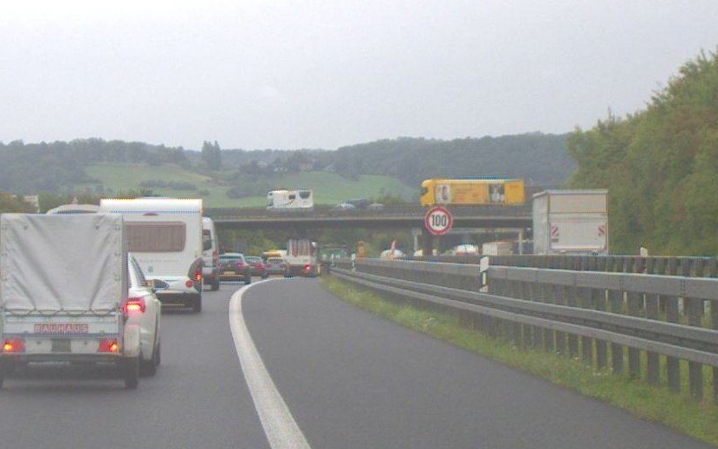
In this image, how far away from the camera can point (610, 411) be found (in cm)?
2652

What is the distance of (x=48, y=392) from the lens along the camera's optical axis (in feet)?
96.1

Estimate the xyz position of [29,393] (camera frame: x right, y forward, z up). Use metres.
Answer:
(-3.25, 29.17, -1.65)

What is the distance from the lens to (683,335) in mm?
28778

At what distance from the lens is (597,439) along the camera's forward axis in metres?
22.8

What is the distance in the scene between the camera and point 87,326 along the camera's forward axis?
29323 mm

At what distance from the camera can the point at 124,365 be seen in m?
30.1

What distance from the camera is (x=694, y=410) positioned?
85.6 feet

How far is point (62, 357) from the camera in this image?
30.2 m

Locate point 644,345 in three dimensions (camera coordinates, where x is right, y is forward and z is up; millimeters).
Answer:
(3233, 33819, -1364)

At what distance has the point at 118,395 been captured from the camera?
2918 cm
